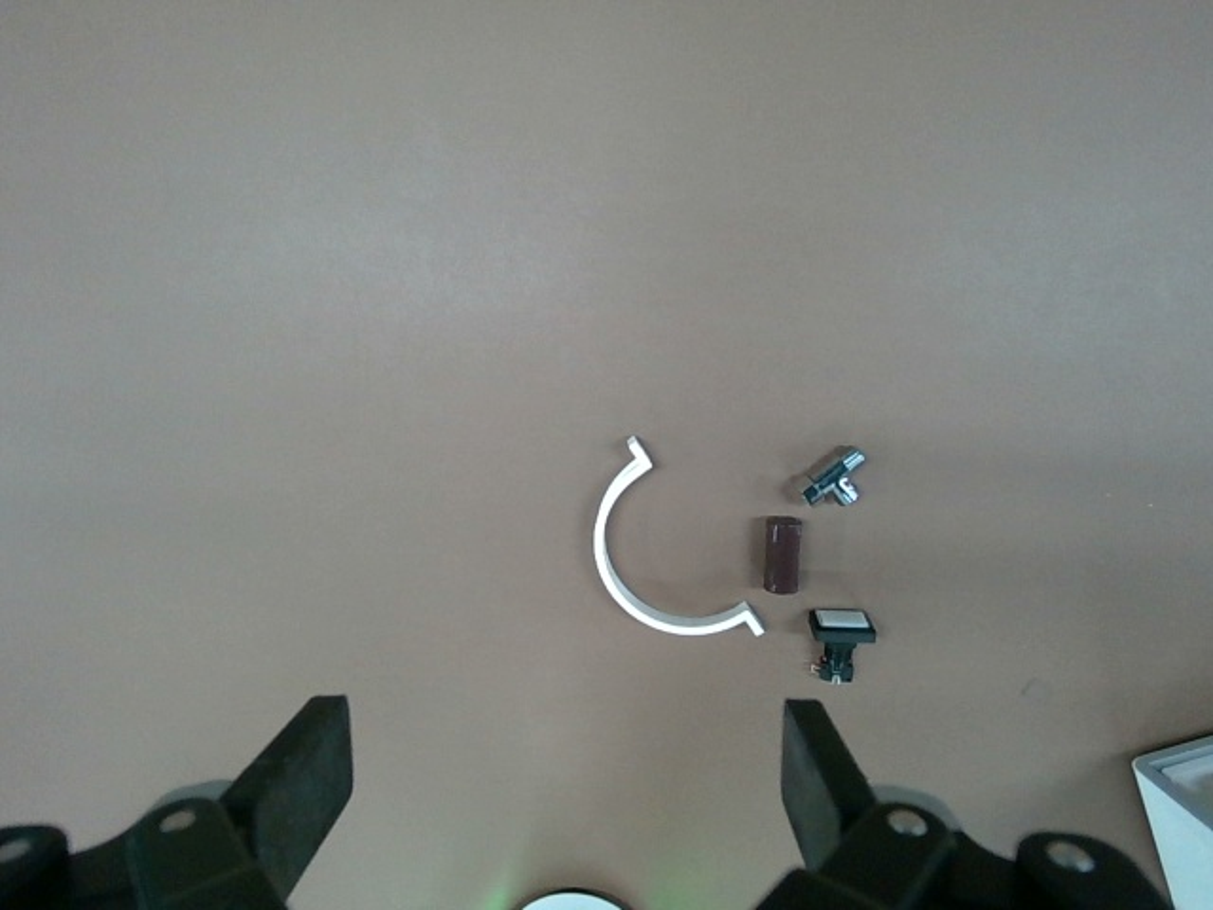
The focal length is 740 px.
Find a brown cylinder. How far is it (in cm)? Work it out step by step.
Pixel: (781, 577)
Edges: (782, 516), (782, 594)
Apparent span = 594 - 516 = 78 px
Physical span: about 6.6 cm
Distance from the camera = focal length * physical span / apparent span = 740 * 6.6 / 78 = 62.6 cm
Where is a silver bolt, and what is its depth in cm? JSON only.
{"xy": [1068, 854], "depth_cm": 9.6}
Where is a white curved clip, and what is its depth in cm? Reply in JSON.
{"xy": [647, 615], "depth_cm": 63.2}
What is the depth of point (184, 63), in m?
0.594
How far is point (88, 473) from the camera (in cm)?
66.1
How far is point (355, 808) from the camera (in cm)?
70.5
